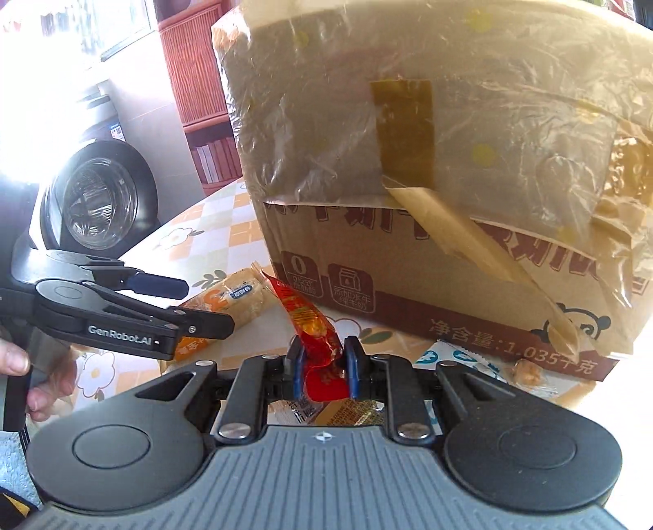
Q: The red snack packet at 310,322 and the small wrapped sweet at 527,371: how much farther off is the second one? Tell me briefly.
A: Something like 0.026 m.
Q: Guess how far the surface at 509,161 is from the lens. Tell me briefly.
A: Somewhere near 0.107 m.
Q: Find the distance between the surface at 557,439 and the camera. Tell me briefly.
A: Roughly 0.043 m.
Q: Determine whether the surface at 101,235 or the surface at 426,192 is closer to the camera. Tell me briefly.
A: The surface at 426,192.
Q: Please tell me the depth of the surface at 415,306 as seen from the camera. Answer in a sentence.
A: It's roughly 0.196 m from the lens.
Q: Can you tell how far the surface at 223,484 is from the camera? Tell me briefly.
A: Approximately 0.040 m.
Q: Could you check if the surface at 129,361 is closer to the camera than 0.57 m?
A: Yes
